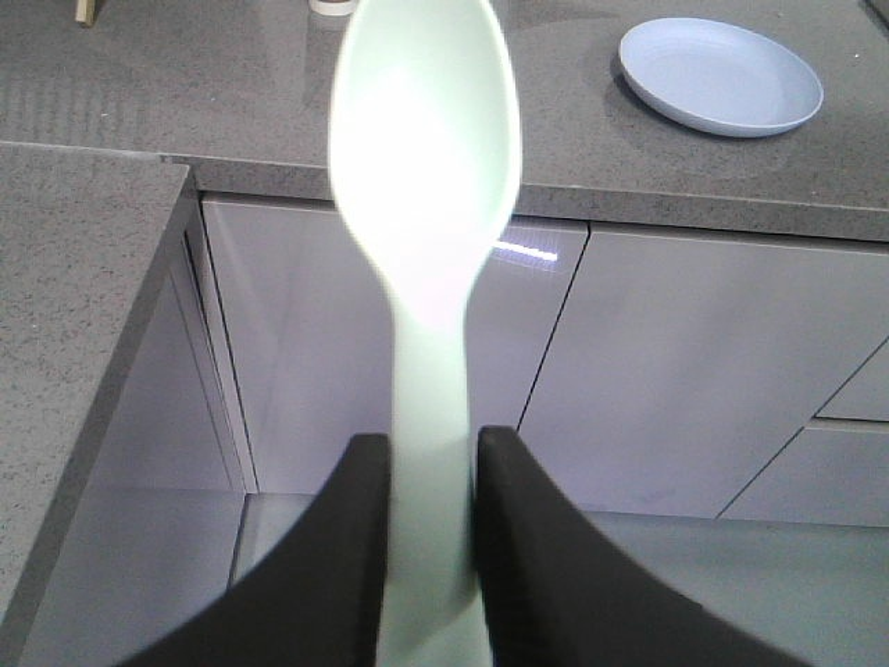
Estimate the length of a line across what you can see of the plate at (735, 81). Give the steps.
Real size ≈ 22.4 cm
Edges: (619, 53), (821, 103)
Size in pixels = sqrt((821 - 619)^2 + (103 - 53)^2) = 208 px
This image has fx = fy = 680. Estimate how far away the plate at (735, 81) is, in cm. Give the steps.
Depth = focal length * real size / size in pixels = 680 * 22.4 / 208 = 73.2 cm
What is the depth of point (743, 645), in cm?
6.2
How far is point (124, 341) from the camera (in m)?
0.52
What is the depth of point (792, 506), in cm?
121.7
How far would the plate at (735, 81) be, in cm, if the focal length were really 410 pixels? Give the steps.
Depth = focal length * real size / size in pixels = 410 * 22.4 / 208 = 44.2 cm
